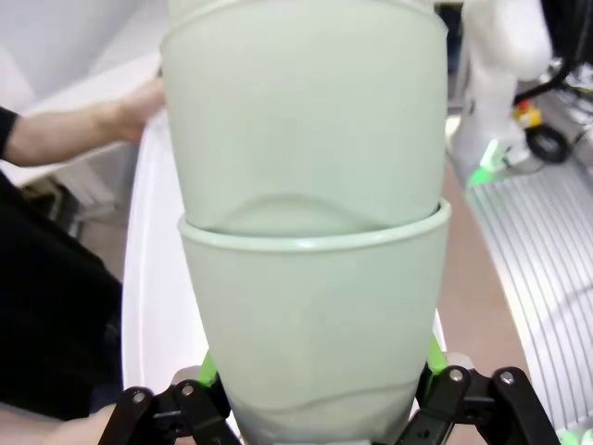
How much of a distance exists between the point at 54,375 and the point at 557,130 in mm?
1312

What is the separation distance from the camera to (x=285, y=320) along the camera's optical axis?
73 mm

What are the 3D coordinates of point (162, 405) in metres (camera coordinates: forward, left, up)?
(0.090, 0.043, -0.056)

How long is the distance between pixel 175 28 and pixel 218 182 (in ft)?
0.12

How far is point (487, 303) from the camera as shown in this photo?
17.41 inches

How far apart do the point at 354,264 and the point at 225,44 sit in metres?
0.05

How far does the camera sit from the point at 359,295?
0.07 m

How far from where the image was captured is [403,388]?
0.301 feet

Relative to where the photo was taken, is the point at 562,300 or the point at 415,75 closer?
the point at 415,75

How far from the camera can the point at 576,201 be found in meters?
0.65

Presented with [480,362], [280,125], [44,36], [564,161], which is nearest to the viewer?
[280,125]

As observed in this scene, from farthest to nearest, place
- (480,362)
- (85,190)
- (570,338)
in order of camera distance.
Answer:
(85,190) > (570,338) > (480,362)

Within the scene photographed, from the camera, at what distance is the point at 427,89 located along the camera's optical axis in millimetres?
65

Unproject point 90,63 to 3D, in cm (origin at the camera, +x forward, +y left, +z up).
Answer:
(167.8, 132.7, 105.7)

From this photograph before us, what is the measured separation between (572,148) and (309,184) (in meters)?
1.04

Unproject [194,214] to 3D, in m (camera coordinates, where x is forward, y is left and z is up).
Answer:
(0.077, 0.025, 0.003)

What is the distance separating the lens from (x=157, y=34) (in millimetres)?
1600

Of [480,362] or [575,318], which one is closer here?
[480,362]

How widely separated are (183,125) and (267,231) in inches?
1.20

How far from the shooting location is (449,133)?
32.24 inches

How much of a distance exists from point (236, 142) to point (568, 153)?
1031 millimetres

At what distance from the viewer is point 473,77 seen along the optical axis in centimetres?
60.4

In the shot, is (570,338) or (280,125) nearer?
(280,125)
